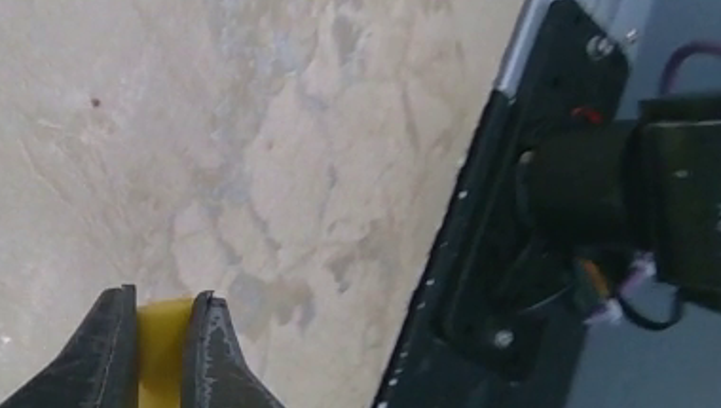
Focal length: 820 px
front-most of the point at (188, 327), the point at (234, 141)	the point at (188, 327)
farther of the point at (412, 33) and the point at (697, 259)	the point at (412, 33)
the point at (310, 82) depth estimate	0.358 m
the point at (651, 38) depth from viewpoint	0.530 m
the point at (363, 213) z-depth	0.381 m
